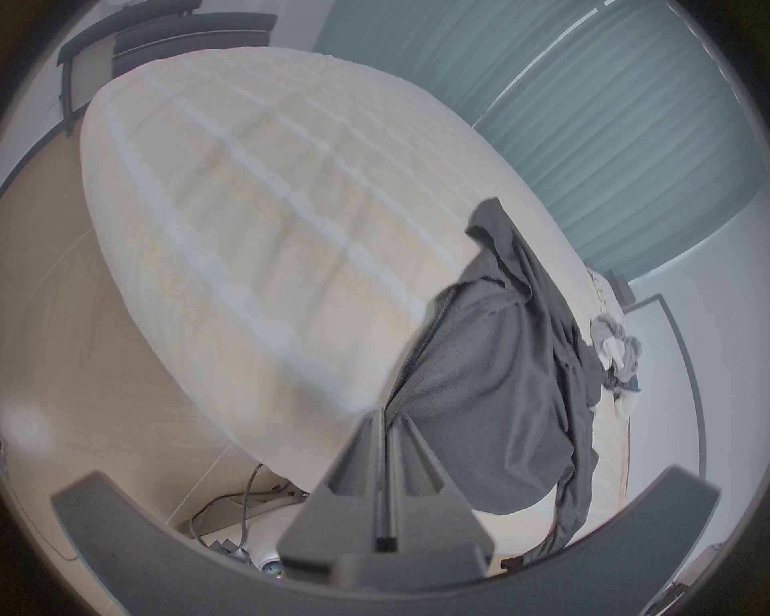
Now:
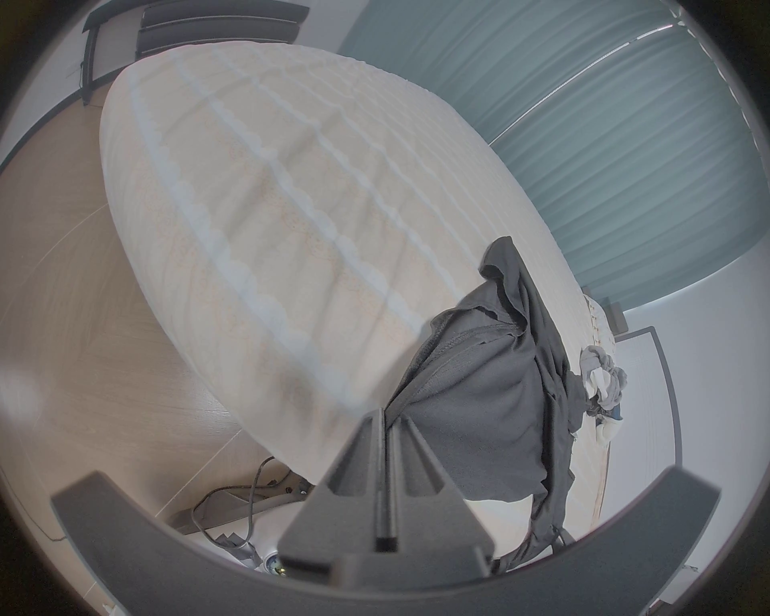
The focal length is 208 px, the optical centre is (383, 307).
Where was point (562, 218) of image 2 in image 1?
[554, 194]
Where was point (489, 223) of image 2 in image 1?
[472, 187]
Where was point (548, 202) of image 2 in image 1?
[539, 178]
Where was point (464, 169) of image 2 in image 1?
[441, 141]
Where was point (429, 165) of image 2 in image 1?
[399, 135]
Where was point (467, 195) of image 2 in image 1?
[445, 163]
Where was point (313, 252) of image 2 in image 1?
[262, 208]
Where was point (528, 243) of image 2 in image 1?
[519, 211]
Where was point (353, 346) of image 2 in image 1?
[304, 299]
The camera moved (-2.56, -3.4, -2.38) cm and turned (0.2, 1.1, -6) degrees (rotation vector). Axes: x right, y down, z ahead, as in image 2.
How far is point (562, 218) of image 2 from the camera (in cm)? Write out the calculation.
Match in image 1: (554, 194)
Lens distortion: too large to triangulate
Estimated depth ≈ 113.6 cm
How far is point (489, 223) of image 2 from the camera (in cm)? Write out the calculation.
Match in image 1: (472, 187)
Lens distortion: too large to triangulate
Estimated depth ≈ 34.6 cm
